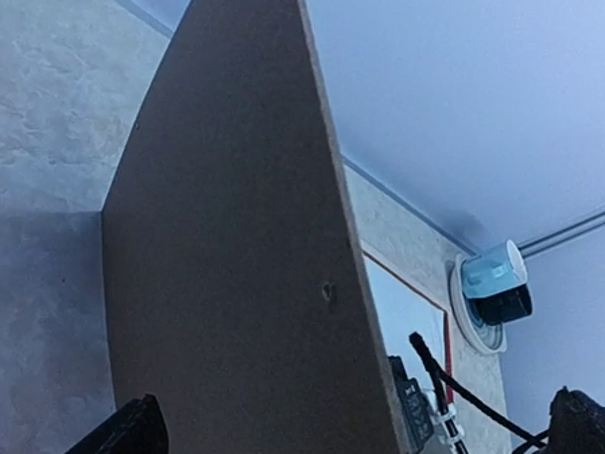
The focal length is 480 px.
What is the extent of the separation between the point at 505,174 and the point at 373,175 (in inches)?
9.16

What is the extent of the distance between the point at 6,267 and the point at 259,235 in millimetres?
242

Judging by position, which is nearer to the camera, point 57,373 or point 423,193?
point 57,373

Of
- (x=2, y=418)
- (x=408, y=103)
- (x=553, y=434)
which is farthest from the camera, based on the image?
(x=408, y=103)

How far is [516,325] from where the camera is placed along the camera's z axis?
37.09 inches

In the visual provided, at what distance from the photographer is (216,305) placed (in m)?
0.166

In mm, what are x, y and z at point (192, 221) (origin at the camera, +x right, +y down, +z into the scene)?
(-45, -2, 191)

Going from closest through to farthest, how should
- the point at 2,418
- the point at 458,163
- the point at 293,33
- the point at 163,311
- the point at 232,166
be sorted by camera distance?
the point at 293,33
the point at 232,166
the point at 163,311
the point at 2,418
the point at 458,163

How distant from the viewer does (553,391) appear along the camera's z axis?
82.1 cm

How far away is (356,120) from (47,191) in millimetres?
444

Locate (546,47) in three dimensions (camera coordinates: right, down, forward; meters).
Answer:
(0.317, -0.233, 0.535)

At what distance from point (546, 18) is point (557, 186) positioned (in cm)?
38.9

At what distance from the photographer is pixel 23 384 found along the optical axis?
267 millimetres

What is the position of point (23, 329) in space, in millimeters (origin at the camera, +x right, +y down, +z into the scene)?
(-190, 71, 281)

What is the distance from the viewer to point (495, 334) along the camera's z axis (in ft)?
2.813

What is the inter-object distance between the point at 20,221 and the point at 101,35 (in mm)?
220

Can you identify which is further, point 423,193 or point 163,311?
point 423,193

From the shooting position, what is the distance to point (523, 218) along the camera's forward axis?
884 millimetres

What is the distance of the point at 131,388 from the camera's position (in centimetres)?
26.4

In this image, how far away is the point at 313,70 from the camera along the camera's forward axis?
0.408 ft

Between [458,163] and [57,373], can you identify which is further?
[458,163]

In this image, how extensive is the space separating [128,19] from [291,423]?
471 millimetres

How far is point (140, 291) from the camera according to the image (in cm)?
25.1
